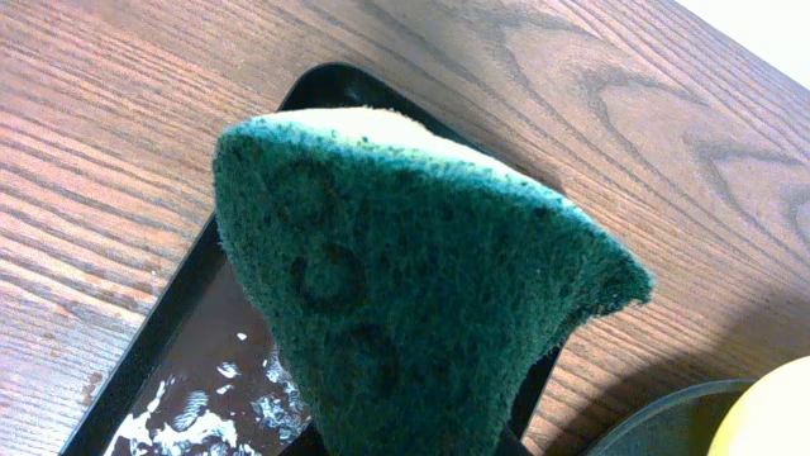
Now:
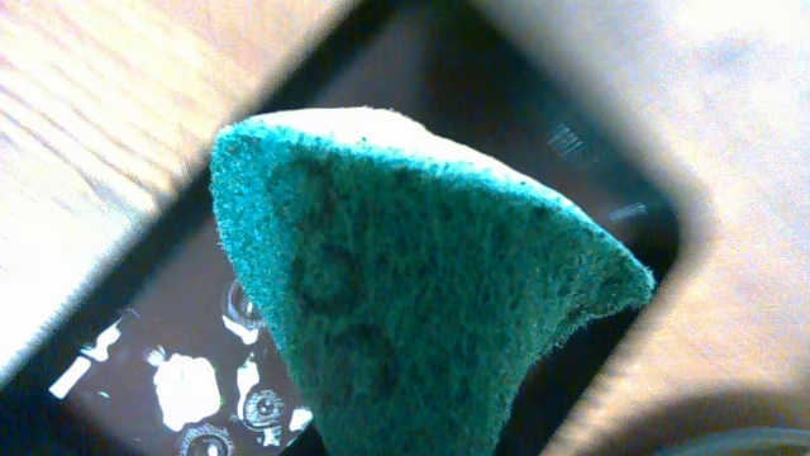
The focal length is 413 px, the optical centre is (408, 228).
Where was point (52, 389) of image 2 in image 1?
out of view
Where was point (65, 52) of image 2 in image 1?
[25, 200]
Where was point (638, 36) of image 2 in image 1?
[524, 83]
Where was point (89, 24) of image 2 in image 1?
[43, 171]
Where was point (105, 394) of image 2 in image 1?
out of view
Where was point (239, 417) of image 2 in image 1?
out of view
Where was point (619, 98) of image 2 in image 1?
[519, 138]
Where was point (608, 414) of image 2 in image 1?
[564, 405]
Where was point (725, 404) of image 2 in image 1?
[658, 372]
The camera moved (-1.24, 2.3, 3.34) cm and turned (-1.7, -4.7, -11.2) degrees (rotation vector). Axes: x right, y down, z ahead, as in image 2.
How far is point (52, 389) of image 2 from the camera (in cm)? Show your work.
Same point in image 1: out of view, so can't triangulate
Depth ≈ 17.6 cm
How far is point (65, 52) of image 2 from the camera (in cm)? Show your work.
Same point in image 1: (25, 200)
Lens distortion: small
With the camera's turn undone = (25, 200) rotated by (1.7, 4.7, 11.2) degrees = (95, 124)
Disparity in y = 124 − 52 = 72 px
Pixels from centre = 124 − 228 = -104 px
Depth = (focal length × move down − pixels from centre × move ahead) ÷ disparity = (413 × 2.3 − (-104) × 3.34) ÷ 72 = (949.9 − (-347.36)) ÷ 72 = 1297.26 ÷ 72 = 18.0 cm
